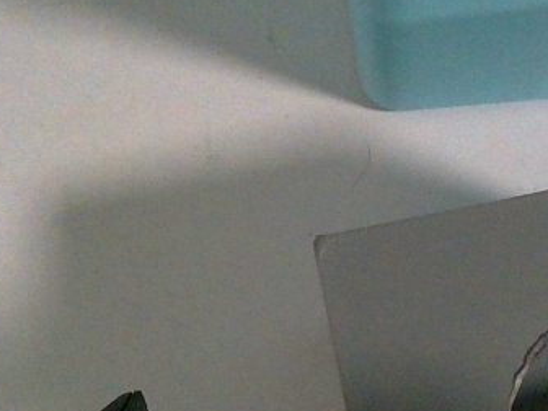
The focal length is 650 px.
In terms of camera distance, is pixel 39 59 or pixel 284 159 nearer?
pixel 284 159

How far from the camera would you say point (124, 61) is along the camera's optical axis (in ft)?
0.698

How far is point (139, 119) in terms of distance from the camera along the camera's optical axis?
8.09 inches

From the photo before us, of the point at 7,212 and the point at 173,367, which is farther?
the point at 7,212

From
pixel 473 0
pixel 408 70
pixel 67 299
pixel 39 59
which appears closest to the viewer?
pixel 473 0

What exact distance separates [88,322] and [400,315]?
4.61 inches

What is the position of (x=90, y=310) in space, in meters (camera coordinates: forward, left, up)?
(0.188, 0.051, -0.030)

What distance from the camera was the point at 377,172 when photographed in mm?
191

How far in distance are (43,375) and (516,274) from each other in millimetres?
139

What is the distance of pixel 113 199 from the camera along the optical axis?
19.8cm

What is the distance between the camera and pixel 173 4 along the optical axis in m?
0.218

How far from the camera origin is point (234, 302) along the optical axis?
0.183 m

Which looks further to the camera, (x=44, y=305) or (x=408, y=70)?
(x=44, y=305)

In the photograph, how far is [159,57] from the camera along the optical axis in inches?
8.34

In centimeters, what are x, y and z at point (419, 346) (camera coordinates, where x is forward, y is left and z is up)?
(9.3, -2.1, -2.1)

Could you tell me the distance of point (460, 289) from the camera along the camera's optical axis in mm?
94

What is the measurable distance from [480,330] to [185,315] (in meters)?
0.108

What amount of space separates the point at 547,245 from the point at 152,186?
0.423ft

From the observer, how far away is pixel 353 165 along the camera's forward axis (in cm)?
19.2

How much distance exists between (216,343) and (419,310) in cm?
9.6

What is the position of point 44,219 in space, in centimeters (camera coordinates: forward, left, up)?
(19.8, 6.7, -0.5)

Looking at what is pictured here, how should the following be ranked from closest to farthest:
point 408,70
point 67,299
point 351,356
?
point 351,356 → point 408,70 → point 67,299

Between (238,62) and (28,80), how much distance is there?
6.6 centimetres
